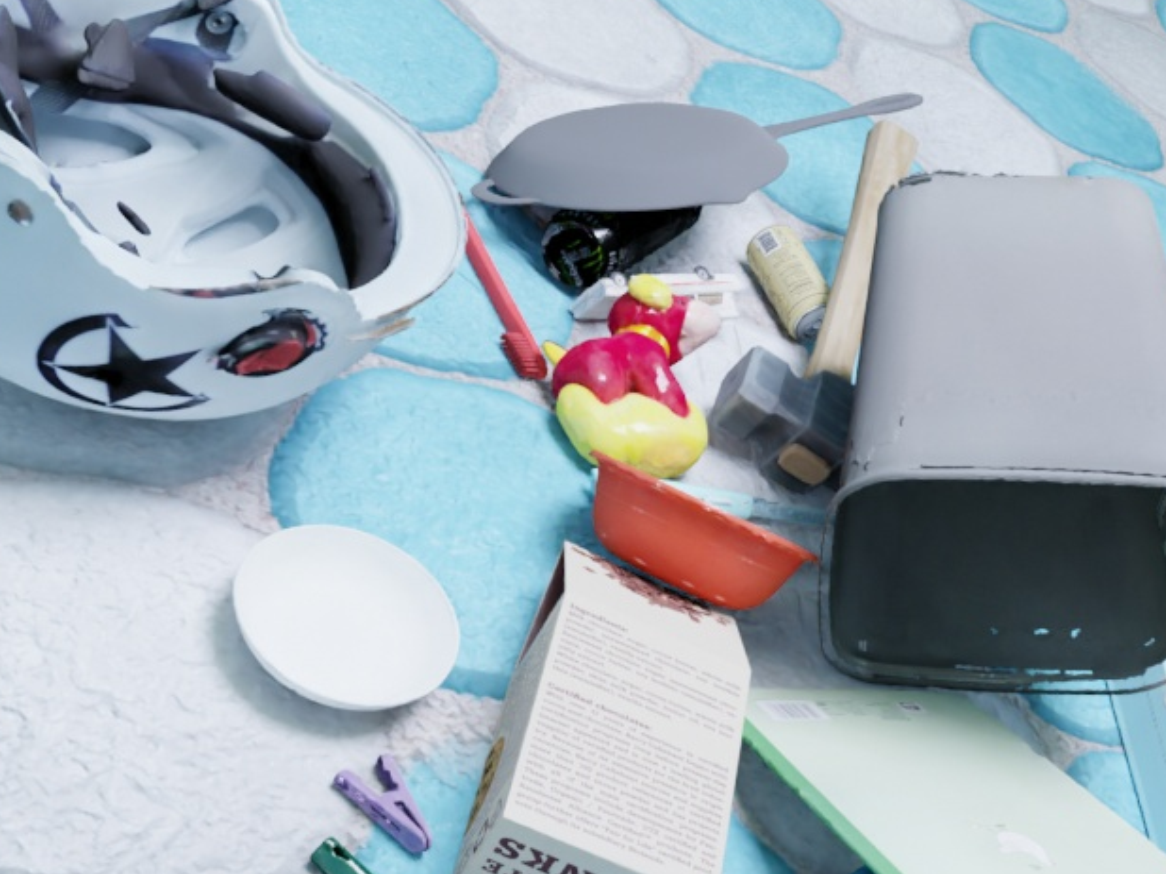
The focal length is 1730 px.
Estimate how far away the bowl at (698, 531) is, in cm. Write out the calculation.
Endpoints: (595, 453), (815, 560)
Actual size ≈ 12.6 cm
Size in the image = √((815 - 595)² + (560 - 453)²) = 245 px
Depth = focal length × actual size / size in the image = 1730 × 12.6 / 245 = 89.0 cm
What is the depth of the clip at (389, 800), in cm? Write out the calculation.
Endpoints: (339, 771), (429, 848)
Actual size ≈ 5.0 cm
Size in the image = √((429 - 339)² + (848 - 771)²) = 118 px
Depth = focal length × actual size / size in the image = 1730 × 5.0 / 118 = 73.3 cm
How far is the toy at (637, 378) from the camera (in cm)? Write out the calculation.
Endpoints: (647, 273), (647, 475)
Actual size ≈ 11.6 cm
Size in the image = 475 - 273 = 202 px
Depth = focal length × actual size / size in the image = 1730 × 11.6 / 202 = 99.3 cm
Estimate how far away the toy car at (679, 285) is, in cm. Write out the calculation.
Endpoints: (574, 298), (734, 290)
Actual size ≈ 10.0 cm
Size in the image = √((734 - 574)² + (298 - 290)²) = 160 px
Depth = focal length × actual size / size in the image = 1730 × 10.0 / 160 = 108.1 cm
